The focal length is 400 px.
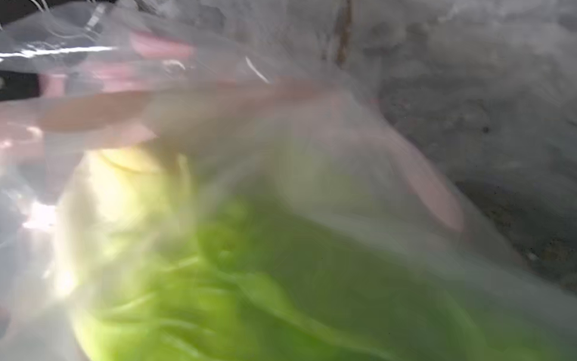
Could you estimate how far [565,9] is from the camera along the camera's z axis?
0.186 meters

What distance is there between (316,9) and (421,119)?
97mm

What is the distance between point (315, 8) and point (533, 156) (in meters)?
0.141

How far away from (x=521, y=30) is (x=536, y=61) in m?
0.015

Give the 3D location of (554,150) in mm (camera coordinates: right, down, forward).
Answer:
(92, -8, 171)

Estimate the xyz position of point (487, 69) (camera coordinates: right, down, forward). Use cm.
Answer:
(7.8, -4.1, 19.3)

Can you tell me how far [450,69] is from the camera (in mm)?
201

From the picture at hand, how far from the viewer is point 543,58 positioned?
0.183 meters

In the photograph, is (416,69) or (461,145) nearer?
(461,145)

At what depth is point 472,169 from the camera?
183 millimetres

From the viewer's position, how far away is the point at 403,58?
214 mm

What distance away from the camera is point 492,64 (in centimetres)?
19.3

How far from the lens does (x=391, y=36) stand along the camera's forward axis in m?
0.222

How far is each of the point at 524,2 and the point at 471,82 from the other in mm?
34

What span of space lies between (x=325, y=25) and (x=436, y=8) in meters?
0.058

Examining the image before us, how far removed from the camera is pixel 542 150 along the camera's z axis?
17.3 centimetres

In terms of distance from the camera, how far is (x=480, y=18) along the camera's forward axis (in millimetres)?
202

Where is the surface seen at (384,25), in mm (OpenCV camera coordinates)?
(45, -72, 227)

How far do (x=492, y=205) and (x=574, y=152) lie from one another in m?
0.029
